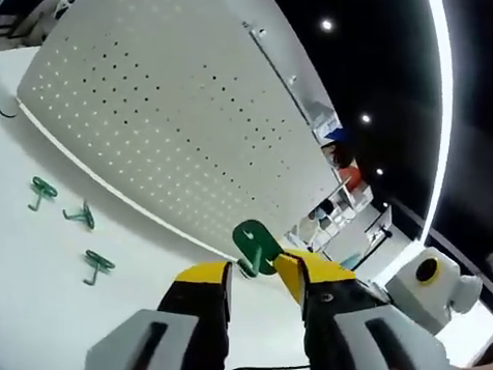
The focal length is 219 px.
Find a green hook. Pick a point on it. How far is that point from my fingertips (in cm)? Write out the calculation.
Where the fingertips would meet: pixel (257, 243), depth ≈ 12.4 cm
Green hook: pixel (256, 244), depth ≈ 14.0 cm
Ahead = object depth - fingertip depth = 14.0 - 12.4 = 1.6 cm
Right of the fingertips ≈ -0.1 cm
Down from the fingertips ≈ 0.7 cm
Total distance = √(ahead² + right² + down²) = √(1.6² + (-0.1)² + 0.7²) = 1.7 cm
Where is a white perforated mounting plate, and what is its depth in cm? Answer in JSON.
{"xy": [173, 91], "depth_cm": 31.8}
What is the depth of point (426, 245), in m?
4.086
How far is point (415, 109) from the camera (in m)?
2.381
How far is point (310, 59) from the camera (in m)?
3.057
